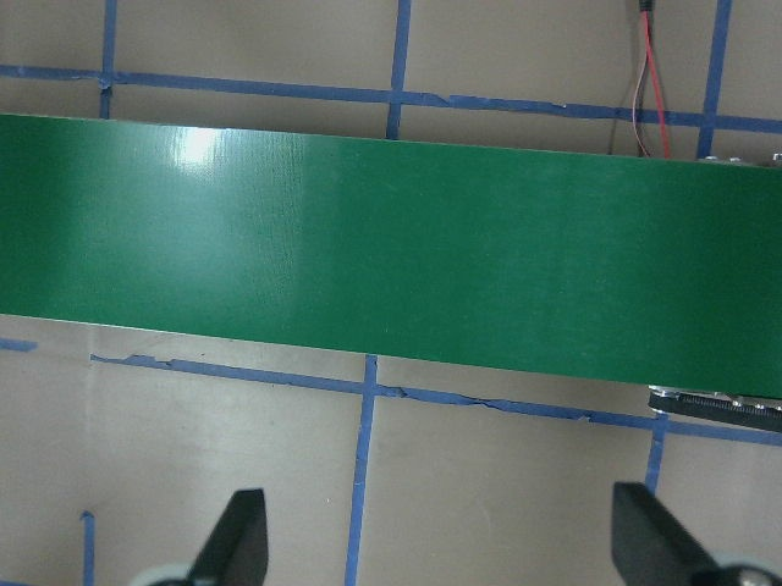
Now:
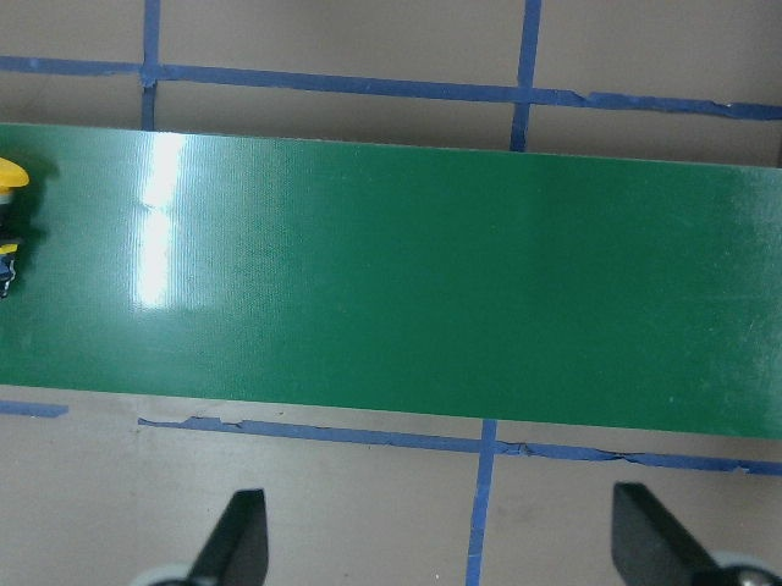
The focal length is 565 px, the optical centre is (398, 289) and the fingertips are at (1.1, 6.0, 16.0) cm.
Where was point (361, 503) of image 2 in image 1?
[265, 433]
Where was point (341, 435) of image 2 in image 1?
[249, 374]
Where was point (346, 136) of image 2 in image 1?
[256, 128]
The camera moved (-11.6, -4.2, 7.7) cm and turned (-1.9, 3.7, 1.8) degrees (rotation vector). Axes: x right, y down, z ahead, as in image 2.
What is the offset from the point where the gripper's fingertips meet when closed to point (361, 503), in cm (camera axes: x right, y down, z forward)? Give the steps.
In image 1: (265, 433)
Lens distortion: small
Corrected for the turn = (265, 433) rotated by (1.9, -3.7, -1.8) degrees = (231, 420)
Shift in x = 231 - 361 = -130 px
Pixels from centre = 231 - 398 = -167 px
Depth = (focal length · move right - pixels from centre · move ahead) / shift = (565 · (-11.6) - (-167) · 7.7) / (-130) = (-6554 - (-1285.9)) / (-130) = -5268.1 / (-130) = 40.5 cm
Right of the camera = (x - centre x) · depth / focal length = (361 - 398) · 40.5 / 565 = -2.7 cm
Down from the camera = (y - centre y) · depth / focal length = (503 - 289) · 40.5 / 565 = 15.3 cm
Offset = (right, down, depth) - fingertips = (-2.7, 15.3, 40.5) - (1.1, 6.0, 16.0) = (-3.8, 9.3, 24.5) cm
Between the fingers? no
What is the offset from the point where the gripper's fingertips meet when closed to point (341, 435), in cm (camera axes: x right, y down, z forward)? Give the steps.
In image 1: (249, 374)
Lens distortion: small
Corrected for the turn = (249, 374) rotated by (1.9, -3.7, -1.8) degrees = (213, 362)
Shift in x = 213 - 341 = -128 px
Pixels from centre = 213 - 398 = -185 px
Depth = (focal length · move right - pixels from centre · move ahead) / shift = (565 · (-11.6) - (-185) · 7.7) / (-128) = (-6554 - (-1424.5)) / (-128) = -5129.5 / (-128) = 40.1 cm
Right of the camera = (x - centre x) · depth / focal length = (341 - 398) · 40.1 / 565 = -4.0 cm
Down from the camera = (y - centre y) · depth / focal length = (435 - 289) · 40.1 / 565 = 10.4 cm
Offset = (right, down, depth) - fingertips = (-4.0, 10.4, 40.1) - (1.1, 6.0, 16.0) = (-5.1, 4.4, 24.1) cm
Between the fingers? no
